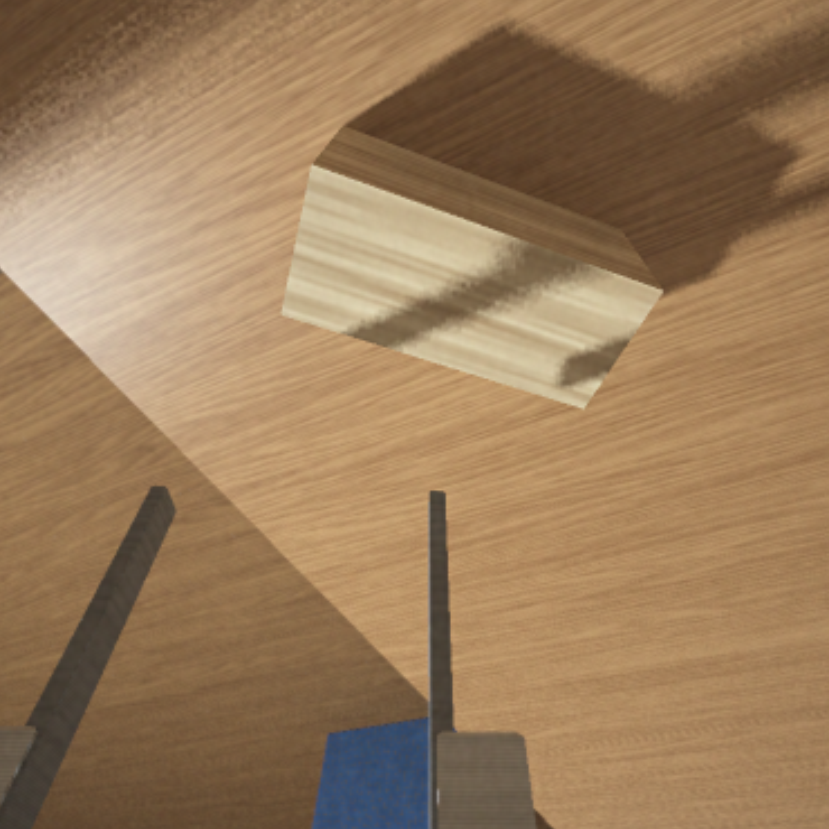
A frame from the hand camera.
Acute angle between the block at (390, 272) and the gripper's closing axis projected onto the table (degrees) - 18°
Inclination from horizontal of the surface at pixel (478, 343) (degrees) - 0°
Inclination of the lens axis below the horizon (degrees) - 51°
